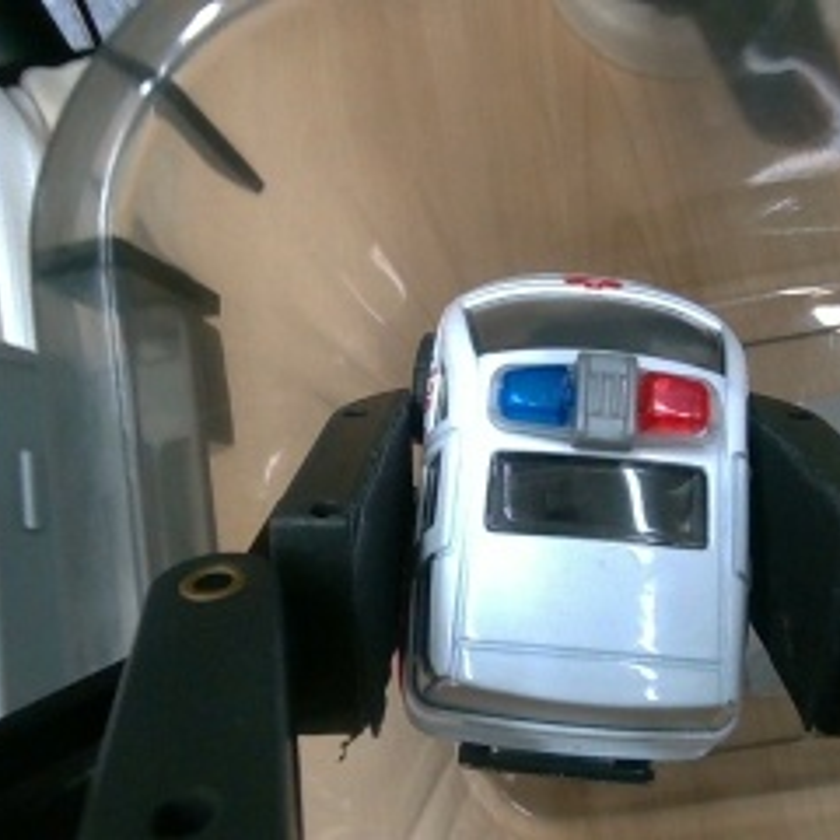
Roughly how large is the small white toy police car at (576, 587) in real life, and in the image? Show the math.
Physical span ~ 5.8 cm
Endpoints: (570, 758), (588, 279)
Apparent span = sqrt((588 - 570)**2 + (758 - 279)**2) = 479 px
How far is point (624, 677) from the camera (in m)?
0.079
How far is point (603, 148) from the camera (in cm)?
21.3
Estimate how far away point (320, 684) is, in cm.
7.5
